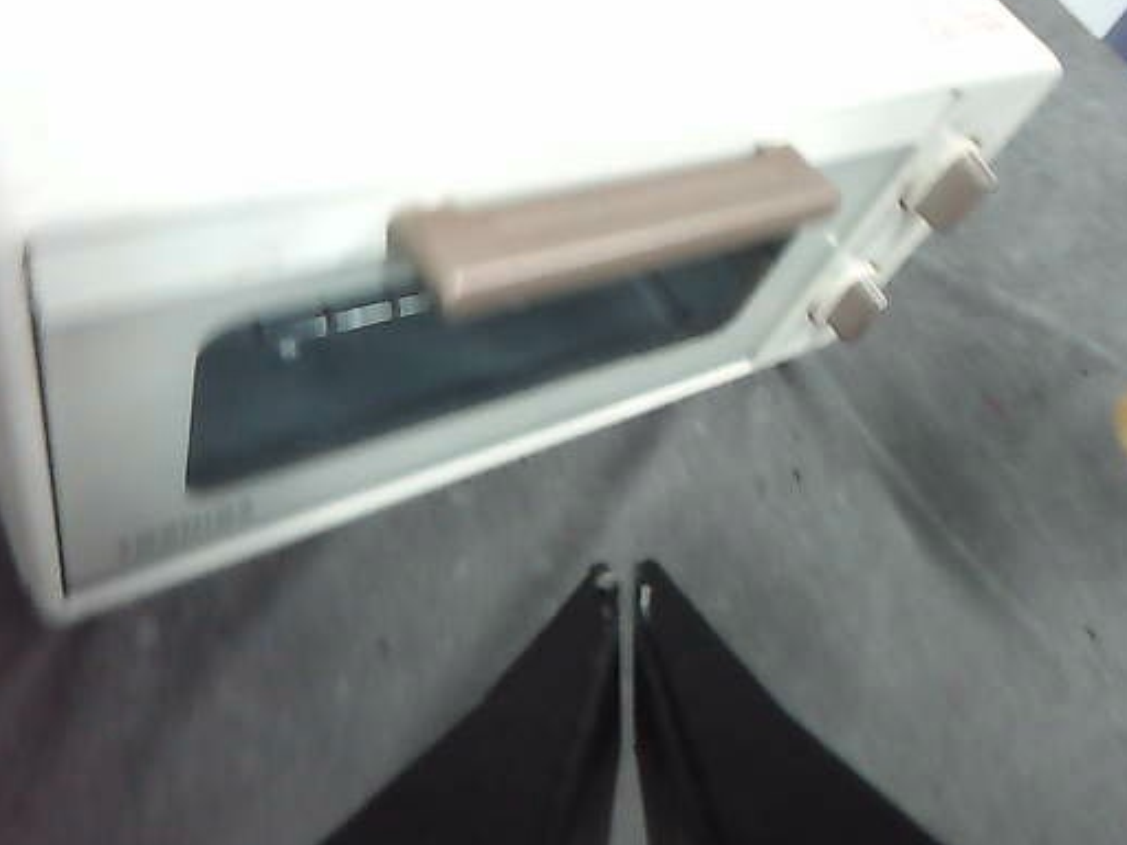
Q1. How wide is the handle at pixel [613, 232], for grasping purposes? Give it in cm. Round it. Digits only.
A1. 3

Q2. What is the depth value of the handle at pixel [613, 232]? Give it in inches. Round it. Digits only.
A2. 10

